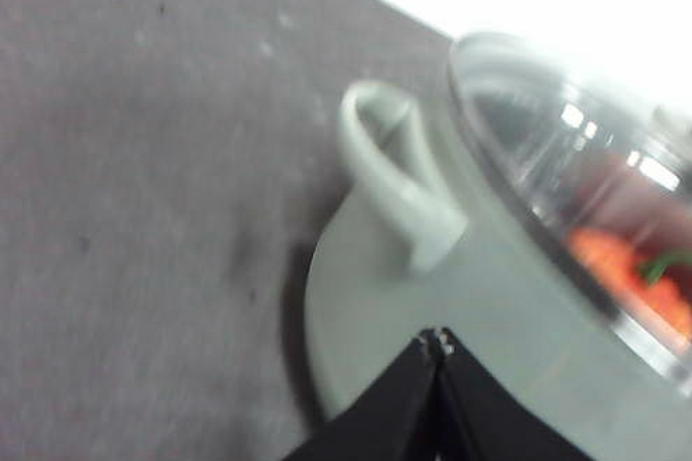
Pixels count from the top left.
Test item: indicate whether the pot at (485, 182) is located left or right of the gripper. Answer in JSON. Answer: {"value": "right"}
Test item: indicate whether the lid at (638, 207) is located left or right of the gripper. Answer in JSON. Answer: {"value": "right"}
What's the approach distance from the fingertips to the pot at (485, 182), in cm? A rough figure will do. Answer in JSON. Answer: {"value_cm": 8}
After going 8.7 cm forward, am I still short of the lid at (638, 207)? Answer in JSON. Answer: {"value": true}
